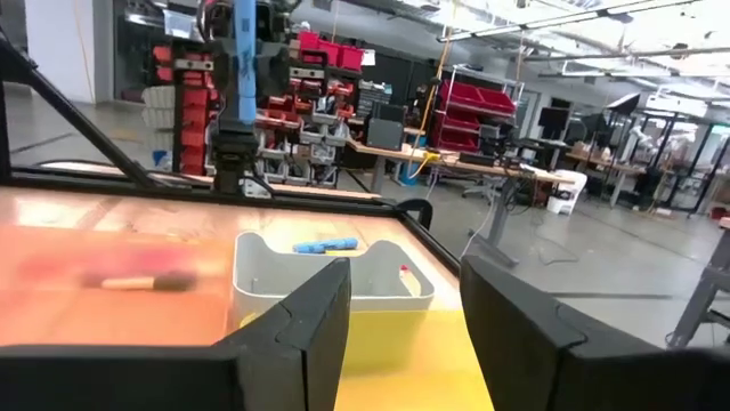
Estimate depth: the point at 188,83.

around 93.8 inches

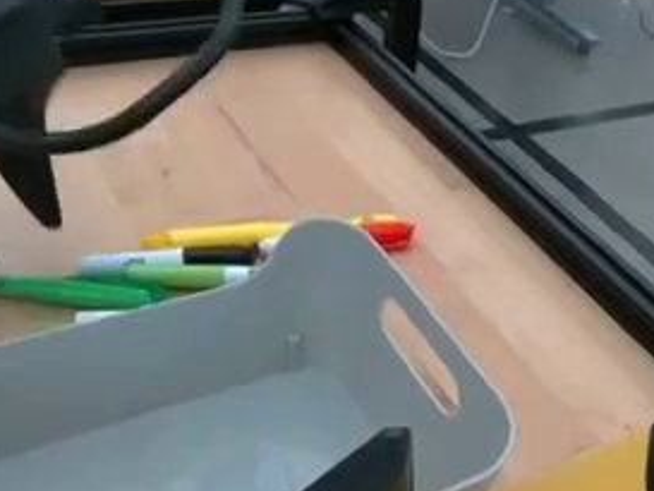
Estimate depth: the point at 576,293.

around 16.2 inches

